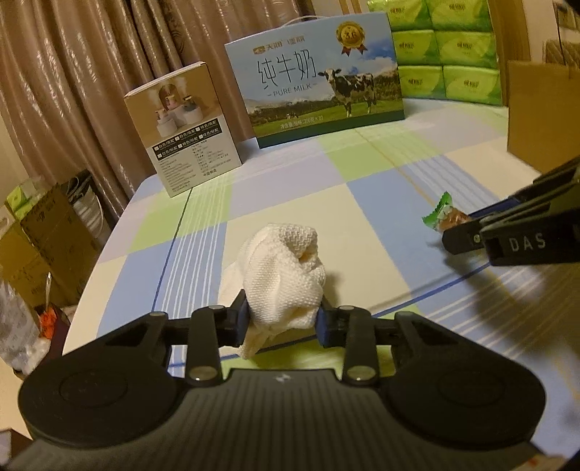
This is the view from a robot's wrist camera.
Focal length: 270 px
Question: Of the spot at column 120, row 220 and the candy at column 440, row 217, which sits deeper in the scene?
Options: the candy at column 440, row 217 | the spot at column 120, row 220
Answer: the spot at column 120, row 220

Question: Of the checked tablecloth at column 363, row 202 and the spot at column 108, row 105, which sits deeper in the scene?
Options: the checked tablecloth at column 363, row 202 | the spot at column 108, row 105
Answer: the spot at column 108, row 105

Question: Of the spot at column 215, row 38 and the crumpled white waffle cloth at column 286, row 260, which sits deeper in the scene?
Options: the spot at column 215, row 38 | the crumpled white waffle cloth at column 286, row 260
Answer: the spot at column 215, row 38

